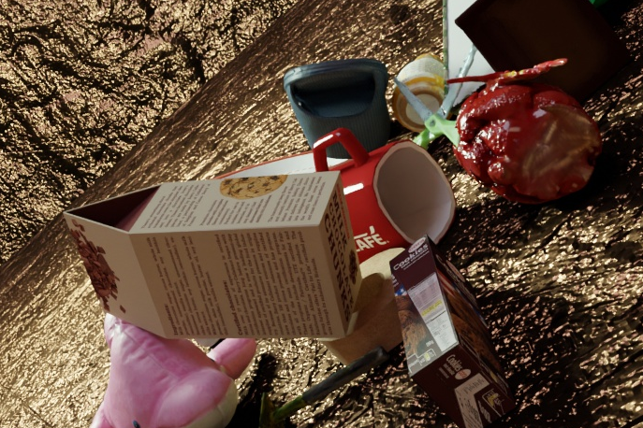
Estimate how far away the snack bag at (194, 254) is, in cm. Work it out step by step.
Endpoints: (84, 269), (356, 254)
Actual size ≈ 19.9 cm
Apparent size = √((356 − 84)² + (269 − 254)²) = 272 px
Focal length ≈ 860 px
Distance from the camera = focal length × actual size ÷ apparent size = 860 × 19.9 ÷ 272 = 62.9 cm
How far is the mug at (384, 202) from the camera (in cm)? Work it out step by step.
Endpoints: (342, 127), (404, 247)
Actual size ≈ 10.9 cm
Apparent size = √((404 − 342)² + (247 − 127)²) = 135 px
Distance from the camera = focal length × actual size ÷ apparent size = 860 × 10.9 ÷ 135 = 69.4 cm
